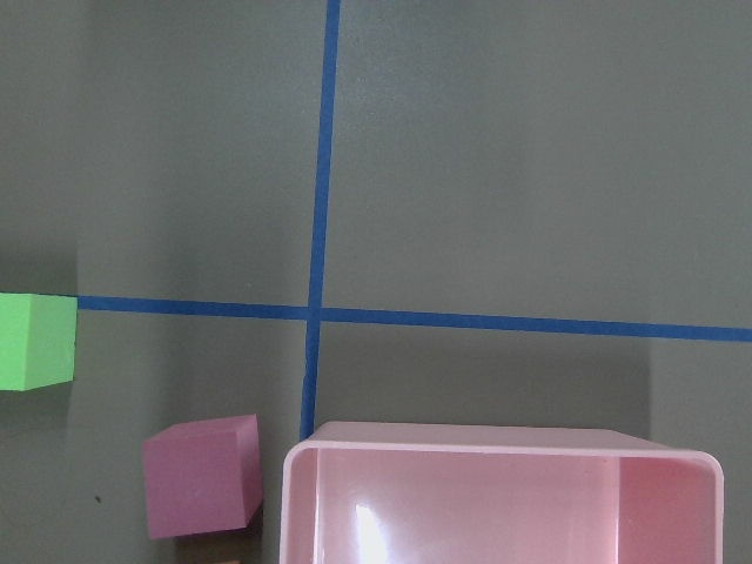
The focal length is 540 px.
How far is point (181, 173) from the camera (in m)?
0.41
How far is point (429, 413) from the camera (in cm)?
40.8
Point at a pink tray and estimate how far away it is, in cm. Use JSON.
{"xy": [377, 492], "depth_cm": 40.2}
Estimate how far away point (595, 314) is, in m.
0.42
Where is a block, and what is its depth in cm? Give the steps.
Pixel: (38, 323)
Endpoints: (38, 295), (38, 387)
Apparent span = 387 - 295 = 92 px
Actual span ~ 6.0 cm
Distance = focal length * actual span / apparent span = 540 * 6.0 / 92 = 35.2 cm
